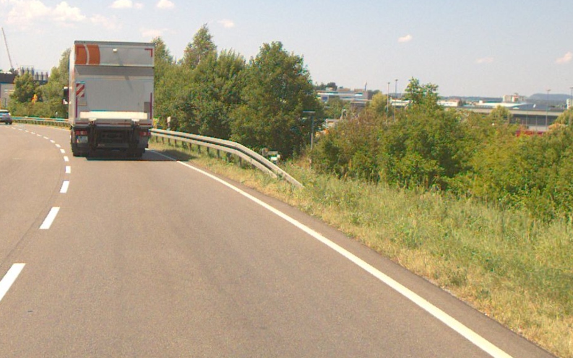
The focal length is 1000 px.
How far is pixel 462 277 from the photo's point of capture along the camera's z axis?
9.57 m

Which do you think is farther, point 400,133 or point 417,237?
point 400,133

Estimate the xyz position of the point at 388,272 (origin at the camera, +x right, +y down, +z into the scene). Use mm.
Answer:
(1015, 889, 10276)

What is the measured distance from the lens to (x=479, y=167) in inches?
1513

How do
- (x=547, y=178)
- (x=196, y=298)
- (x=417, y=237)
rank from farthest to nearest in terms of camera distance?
(x=547, y=178), (x=417, y=237), (x=196, y=298)

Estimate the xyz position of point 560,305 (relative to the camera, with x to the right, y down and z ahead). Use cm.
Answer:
(223, 98, 856)

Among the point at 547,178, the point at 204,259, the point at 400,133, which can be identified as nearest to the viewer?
the point at 204,259

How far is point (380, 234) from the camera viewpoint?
40.6 feet

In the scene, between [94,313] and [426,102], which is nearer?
[94,313]

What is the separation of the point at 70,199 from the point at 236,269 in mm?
8633

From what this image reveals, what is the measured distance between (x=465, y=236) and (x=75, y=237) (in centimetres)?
486

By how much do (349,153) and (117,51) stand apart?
2470cm

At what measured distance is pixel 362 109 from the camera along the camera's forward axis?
54010 mm

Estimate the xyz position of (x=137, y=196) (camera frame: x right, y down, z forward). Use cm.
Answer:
(-283, 33, 1891)

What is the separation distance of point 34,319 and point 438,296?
353 cm

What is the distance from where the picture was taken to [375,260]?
1106 centimetres

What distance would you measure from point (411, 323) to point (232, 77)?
69.6 m

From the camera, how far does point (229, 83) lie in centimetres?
7593

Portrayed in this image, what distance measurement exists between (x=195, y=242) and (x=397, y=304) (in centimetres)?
426

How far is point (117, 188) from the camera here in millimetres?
20527

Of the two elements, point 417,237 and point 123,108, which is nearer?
point 417,237

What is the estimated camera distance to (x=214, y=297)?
8608mm

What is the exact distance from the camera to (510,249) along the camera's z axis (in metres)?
11.7
